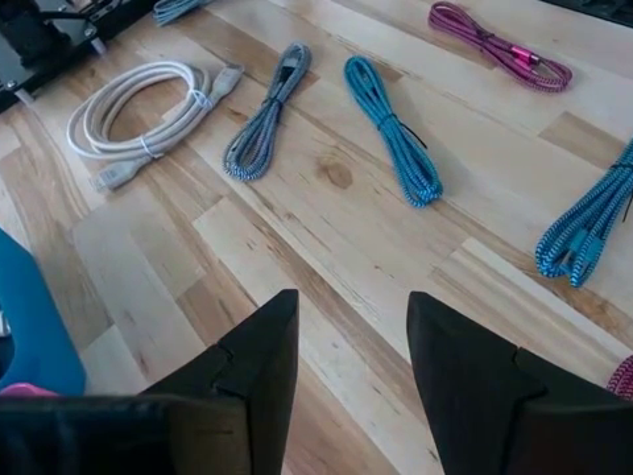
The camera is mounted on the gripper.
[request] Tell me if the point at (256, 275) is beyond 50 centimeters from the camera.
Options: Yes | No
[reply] No
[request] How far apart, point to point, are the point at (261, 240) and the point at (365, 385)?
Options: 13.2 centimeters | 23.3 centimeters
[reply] 13.2 centimeters
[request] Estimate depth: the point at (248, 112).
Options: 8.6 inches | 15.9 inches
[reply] 15.9 inches
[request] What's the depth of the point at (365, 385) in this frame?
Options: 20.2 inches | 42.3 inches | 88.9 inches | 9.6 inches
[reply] 9.6 inches
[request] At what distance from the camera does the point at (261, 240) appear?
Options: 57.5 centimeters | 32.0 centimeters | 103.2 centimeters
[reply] 32.0 centimeters
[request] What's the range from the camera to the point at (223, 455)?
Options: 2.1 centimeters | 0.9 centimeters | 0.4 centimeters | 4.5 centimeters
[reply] 4.5 centimeters
